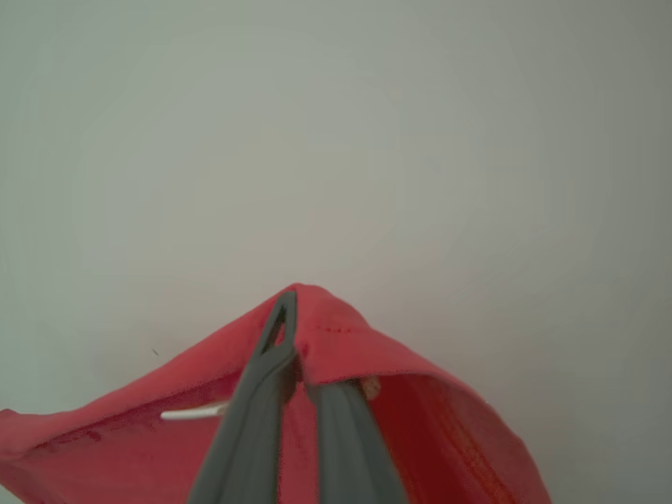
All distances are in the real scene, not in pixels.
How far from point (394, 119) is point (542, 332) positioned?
6.42 inches

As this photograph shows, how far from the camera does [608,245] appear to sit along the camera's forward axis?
0.657ft

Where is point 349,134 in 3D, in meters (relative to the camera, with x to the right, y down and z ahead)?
(0.008, -0.073, 0.216)

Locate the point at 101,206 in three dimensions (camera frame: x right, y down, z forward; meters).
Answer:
(-0.215, -0.042, 0.295)

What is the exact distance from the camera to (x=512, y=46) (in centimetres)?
17.9

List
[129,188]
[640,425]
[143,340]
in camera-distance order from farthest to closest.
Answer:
[143,340], [129,188], [640,425]

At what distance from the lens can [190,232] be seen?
10.91 inches

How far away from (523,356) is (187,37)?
0.312 meters

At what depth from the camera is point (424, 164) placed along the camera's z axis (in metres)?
0.211

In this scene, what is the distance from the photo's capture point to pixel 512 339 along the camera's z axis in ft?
0.775

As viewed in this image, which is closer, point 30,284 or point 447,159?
point 447,159

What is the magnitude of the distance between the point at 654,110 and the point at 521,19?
0.257 feet

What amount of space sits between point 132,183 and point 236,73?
13.4 centimetres

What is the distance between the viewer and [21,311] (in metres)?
0.403

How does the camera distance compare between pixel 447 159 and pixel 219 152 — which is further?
pixel 219 152

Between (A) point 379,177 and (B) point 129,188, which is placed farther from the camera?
(B) point 129,188

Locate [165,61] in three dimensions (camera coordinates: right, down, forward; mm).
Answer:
(-121, -136, 233)

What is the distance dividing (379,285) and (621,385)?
6.48 inches

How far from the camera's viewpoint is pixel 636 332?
0.701ft

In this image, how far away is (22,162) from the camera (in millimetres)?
310

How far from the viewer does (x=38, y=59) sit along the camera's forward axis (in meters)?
0.290

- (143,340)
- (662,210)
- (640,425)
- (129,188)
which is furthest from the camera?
(143,340)

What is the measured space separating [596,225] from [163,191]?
0.295m
